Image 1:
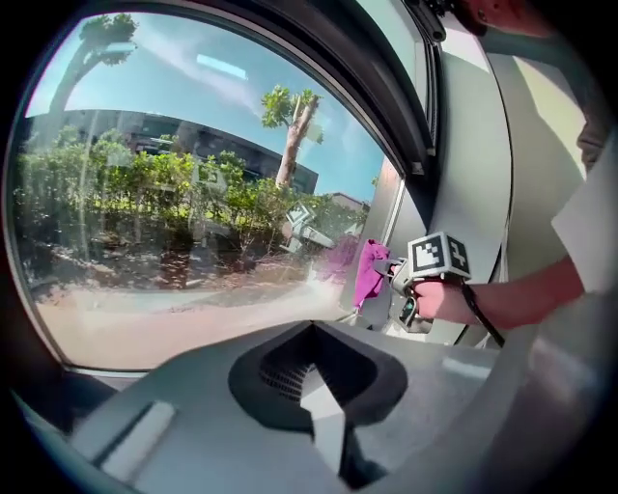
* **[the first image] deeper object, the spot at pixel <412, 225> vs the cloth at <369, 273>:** spot at pixel <412, 225>
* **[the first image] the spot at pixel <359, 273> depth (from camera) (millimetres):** 354
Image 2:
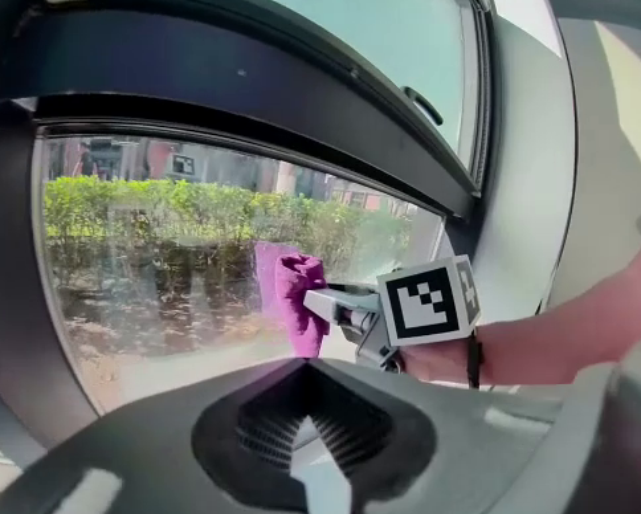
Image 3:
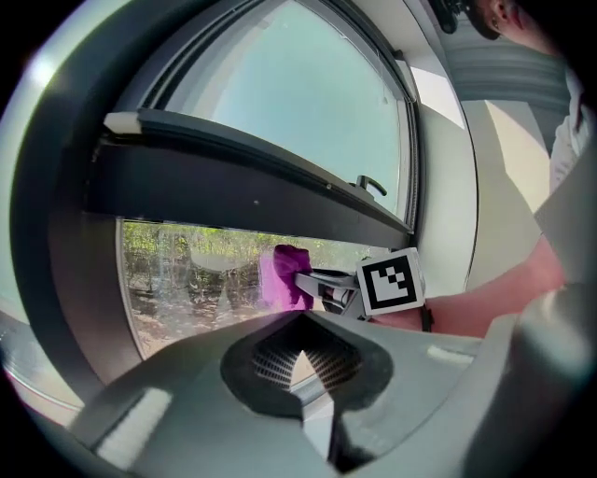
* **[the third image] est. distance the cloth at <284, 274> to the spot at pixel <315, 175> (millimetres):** 170
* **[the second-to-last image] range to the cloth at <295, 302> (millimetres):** 263
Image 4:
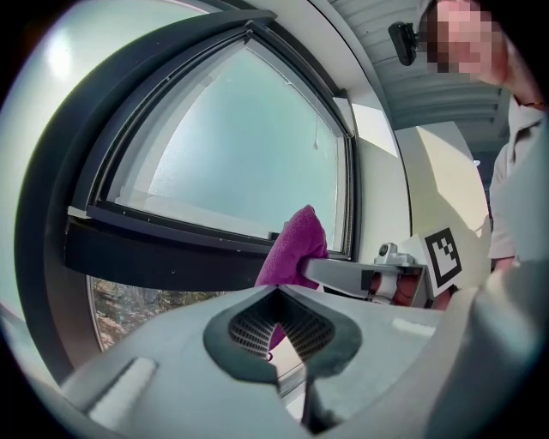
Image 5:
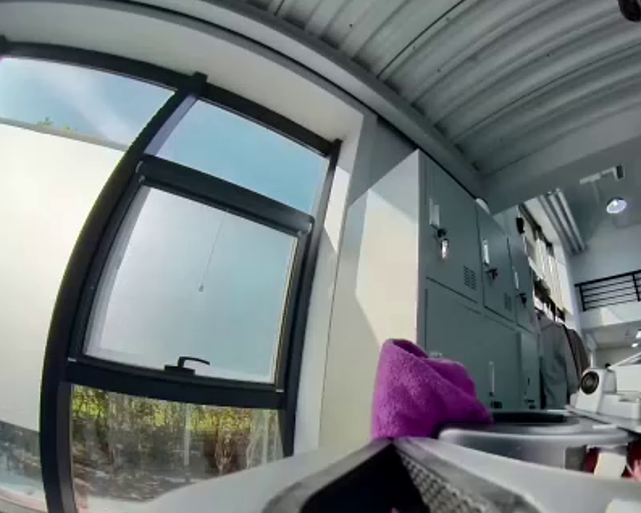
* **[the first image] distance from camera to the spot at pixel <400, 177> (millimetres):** 456
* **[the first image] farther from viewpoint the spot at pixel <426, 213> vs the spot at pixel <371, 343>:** spot at pixel <426, 213>
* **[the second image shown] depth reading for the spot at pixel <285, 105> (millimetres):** 140
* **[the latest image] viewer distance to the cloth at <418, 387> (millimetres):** 104
